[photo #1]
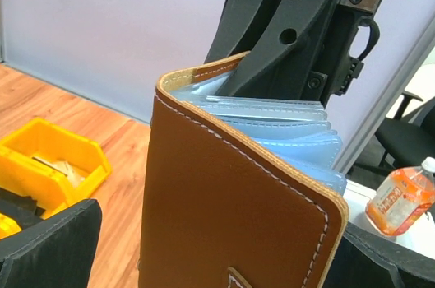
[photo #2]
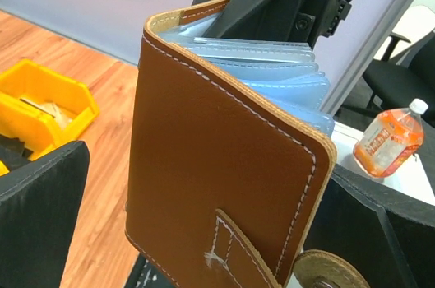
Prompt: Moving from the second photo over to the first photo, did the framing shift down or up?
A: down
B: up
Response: B

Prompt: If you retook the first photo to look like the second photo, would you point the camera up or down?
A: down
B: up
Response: A

